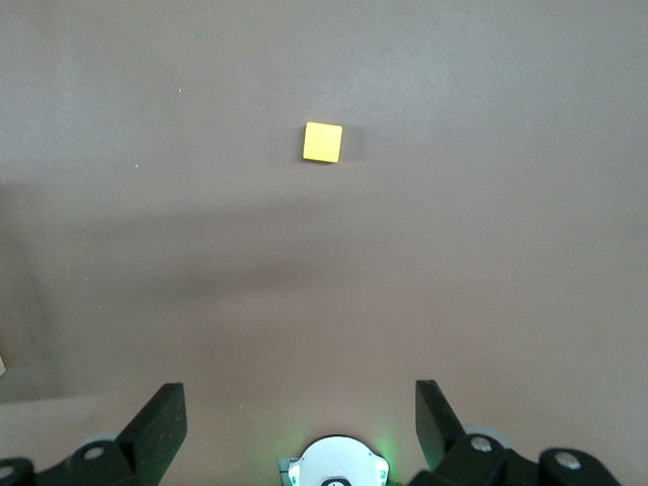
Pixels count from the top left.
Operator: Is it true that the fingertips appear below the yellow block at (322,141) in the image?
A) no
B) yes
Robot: B) yes
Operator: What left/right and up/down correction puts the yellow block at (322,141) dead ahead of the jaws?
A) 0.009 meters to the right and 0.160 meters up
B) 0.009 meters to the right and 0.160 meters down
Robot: A) 0.009 meters to the right and 0.160 meters up
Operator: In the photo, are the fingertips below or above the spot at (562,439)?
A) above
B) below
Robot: A) above
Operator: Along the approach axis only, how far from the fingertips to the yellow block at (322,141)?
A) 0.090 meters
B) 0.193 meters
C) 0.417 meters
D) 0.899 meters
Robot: C) 0.417 meters
